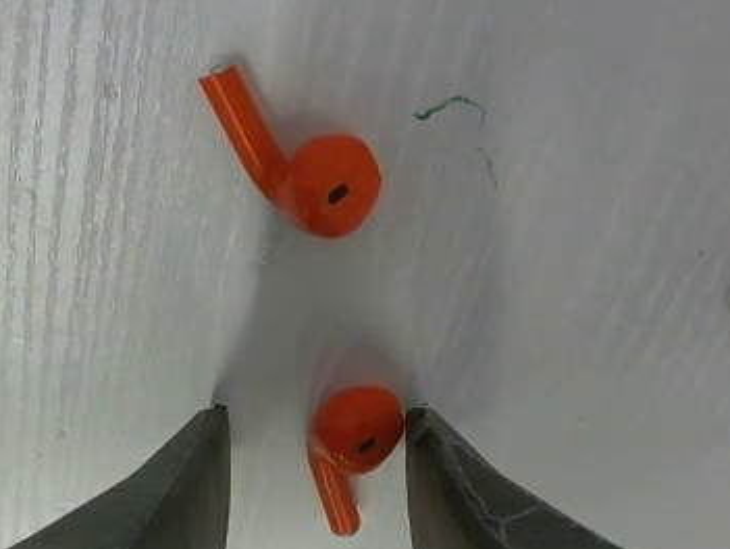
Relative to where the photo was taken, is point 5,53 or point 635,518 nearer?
point 5,53

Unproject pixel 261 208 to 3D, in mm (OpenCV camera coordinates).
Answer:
(-17, -11, 134)

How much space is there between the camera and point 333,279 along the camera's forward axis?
5.45 inches

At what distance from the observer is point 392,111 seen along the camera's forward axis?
0.129 m

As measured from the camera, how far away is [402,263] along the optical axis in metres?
0.138

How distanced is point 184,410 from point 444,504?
6.3 cm

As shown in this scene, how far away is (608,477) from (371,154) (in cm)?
7.9

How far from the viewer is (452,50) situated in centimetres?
12.6

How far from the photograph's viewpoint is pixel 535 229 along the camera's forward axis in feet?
0.448

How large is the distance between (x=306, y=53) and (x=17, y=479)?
0.097 meters

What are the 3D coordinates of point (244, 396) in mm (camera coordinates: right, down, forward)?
(-22, 22, 146)

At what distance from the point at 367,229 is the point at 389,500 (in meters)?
0.055

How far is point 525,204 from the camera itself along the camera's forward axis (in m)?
0.135

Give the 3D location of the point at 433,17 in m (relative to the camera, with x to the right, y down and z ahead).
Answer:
(0.010, -0.038, 0.124)

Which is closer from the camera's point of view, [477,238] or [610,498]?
[477,238]

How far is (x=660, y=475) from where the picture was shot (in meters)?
0.156

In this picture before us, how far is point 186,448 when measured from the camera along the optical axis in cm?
11.7

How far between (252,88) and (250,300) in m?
0.036

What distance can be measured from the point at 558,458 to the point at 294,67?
0.086 m

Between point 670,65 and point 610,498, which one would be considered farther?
point 610,498

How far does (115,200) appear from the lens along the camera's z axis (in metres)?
0.132
